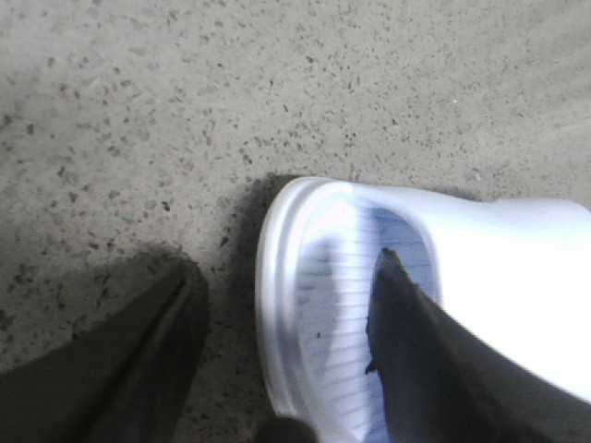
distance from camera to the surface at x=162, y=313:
9.1 cm
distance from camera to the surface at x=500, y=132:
25.6 cm
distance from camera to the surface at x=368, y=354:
14.9 cm
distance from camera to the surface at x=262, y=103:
15.8 cm
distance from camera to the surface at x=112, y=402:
6.9 cm
